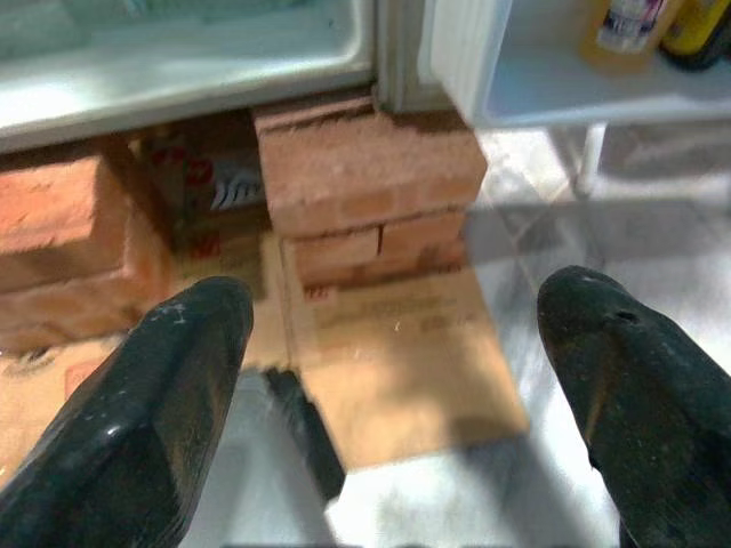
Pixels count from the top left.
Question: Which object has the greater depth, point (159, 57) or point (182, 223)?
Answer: The more distant is point (182, 223).

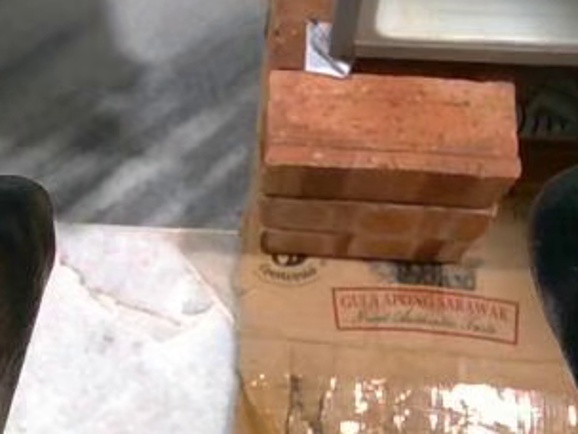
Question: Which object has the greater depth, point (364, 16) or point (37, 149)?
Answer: The more distant is point (37, 149).

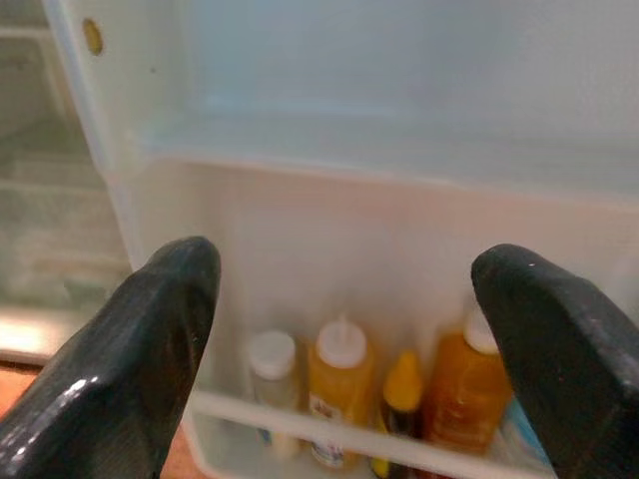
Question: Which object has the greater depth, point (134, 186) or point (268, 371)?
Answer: The more distant is point (268, 371).

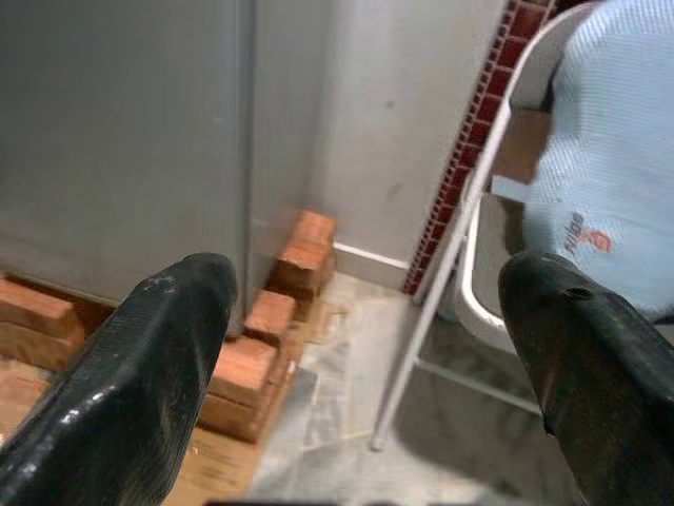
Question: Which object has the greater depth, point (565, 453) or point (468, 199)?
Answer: The more distant is point (468, 199).

